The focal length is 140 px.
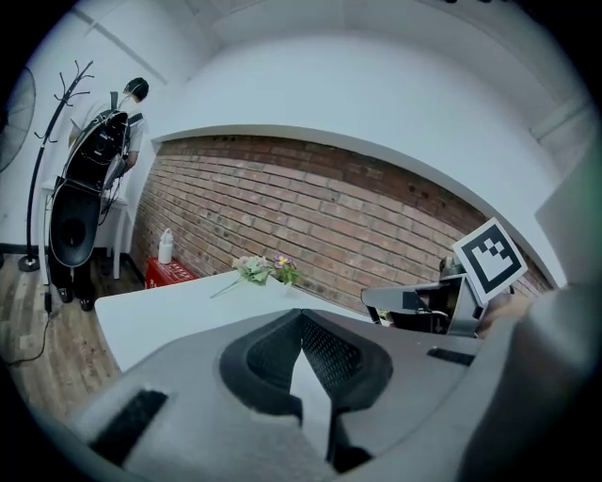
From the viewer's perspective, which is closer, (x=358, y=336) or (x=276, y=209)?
(x=358, y=336)

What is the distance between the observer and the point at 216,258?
735 millimetres

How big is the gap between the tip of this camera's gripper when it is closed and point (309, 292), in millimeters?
543

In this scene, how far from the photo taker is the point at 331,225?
619 mm

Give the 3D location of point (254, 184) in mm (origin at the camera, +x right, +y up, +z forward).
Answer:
(-246, 294, 714)

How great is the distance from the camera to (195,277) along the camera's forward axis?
28.45 inches

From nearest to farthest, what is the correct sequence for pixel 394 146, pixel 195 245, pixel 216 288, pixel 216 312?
pixel 216 312 → pixel 216 288 → pixel 394 146 → pixel 195 245

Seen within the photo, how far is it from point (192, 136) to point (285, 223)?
1.117 m

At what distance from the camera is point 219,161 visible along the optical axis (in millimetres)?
787

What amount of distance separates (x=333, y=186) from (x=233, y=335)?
666mm

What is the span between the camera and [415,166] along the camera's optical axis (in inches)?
18.16

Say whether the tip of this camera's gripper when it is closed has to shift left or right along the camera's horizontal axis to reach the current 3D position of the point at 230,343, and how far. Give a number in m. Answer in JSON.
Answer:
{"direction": "left", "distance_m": 0.041}

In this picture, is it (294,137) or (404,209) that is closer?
(404,209)

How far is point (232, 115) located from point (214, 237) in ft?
2.393

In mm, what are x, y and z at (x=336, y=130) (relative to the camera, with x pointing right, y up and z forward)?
(148, 451, 490)

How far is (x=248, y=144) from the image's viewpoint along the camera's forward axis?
2.446 feet

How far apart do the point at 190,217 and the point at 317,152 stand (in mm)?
886

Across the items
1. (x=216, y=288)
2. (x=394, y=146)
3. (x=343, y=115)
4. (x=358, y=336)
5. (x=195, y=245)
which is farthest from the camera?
(x=195, y=245)

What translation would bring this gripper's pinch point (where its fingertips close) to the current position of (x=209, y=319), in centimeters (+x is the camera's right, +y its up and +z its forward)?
(-20.5, -12.0, 14.3)

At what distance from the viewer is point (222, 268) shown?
0.723m

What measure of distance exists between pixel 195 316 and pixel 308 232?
0.516 m

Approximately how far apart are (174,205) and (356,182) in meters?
1.248

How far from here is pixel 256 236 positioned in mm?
690

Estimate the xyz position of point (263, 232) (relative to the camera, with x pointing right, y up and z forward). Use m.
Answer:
(-0.179, 0.037, 0.683)

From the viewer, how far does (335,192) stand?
62.4 cm

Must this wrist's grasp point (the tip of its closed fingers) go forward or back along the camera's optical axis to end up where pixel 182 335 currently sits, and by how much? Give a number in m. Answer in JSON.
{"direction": "forward", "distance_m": 0.070}
